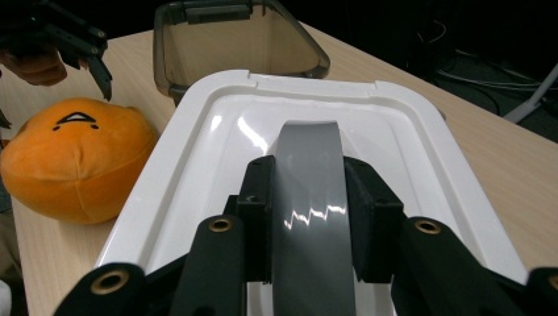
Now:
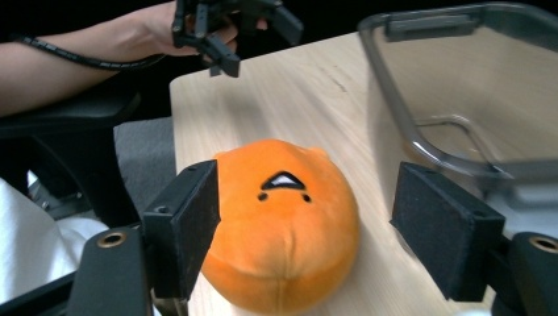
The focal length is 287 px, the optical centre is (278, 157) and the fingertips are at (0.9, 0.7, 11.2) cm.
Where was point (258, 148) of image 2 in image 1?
[63, 102]
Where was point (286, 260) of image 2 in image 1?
[76, 165]
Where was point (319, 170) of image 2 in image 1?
[115, 113]
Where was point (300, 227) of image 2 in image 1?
[87, 144]
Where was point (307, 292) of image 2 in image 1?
[100, 188]
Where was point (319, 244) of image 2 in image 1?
[103, 153]
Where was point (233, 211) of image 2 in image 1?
[32, 141]
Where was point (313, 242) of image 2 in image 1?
[98, 153]
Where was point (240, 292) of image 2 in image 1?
[45, 198]
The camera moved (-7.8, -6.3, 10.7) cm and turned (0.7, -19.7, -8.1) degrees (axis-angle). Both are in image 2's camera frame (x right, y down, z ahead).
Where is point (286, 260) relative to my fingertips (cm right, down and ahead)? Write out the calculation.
Match in image 1: (76, 165)
Lens distortion: small
Without the rotation = (76, 165) rotated by (-0.7, 19.7, 8.1) degrees = (199, 149)
Parallax in y = 149 − 260 = -111 px
Pixels from centre = 149 − 157 = -8 px
Depth = (focal length × move down − pixels from centre × move ahead) ÷ parallax = (287 × (-6.3) − (-8) × 10.7) ÷ (-111) = (-1808.1 − (-85.6)) ÷ (-111) = -1722.5 ÷ (-111) = 15.5 cm
Right of the camera = (x − centre x) × depth ÷ focal length = (286 − 278) × 15.5 ÷ 287 = 0.4 cm
Down from the camera = (y − centre y) × depth ÷ focal length = (260 − 157) × 15.5 ÷ 287 = 5.6 cm
From the fingertips = (right, down, depth) − fingertips = (0.4, 5.6, 15.5) − (0.9, 0.7, 11.2) = (-0.5, 4.9, 4.3) cm
Would closing now pinch that exact spot? no
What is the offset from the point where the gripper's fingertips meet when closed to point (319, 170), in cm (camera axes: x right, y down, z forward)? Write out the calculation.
Match in image 1: (115, 113)
Lens distortion: small
Without the rotation = (115, 113) rotated by (-0.7, 19.7, 8.1) degrees = (234, 108)
Parallax in x = 234 − 319 = -85 px
Pixels from centre = 234 − 278 = -44 px
Depth = (focal length × move right − pixels from centre × move ahead) ÷ parallax = (287 × (-7.8) − (-44) × 10.7) ÷ (-85) = (-2238.6 − (-470.8)) ÷ (-85) = -1767.8 ÷ (-85) = 20.8 cm
Right of the camera = (x − centre x) × depth ÷ focal length = (319 − 278) × 20.8 ÷ 287 = 3.0 cm
Down from the camera = (y − centre y) × depth ÷ focal length = (170 − 157) × 20.8 ÷ 287 = 0.9 cm
From the fingertips = (right, down, depth) − fingertips = (3.0, 0.9, 20.8) − (0.9, 0.7, 11.2) = (2.1, 0.2, 9.6) cm
Would closing now pinch that exact spot? no
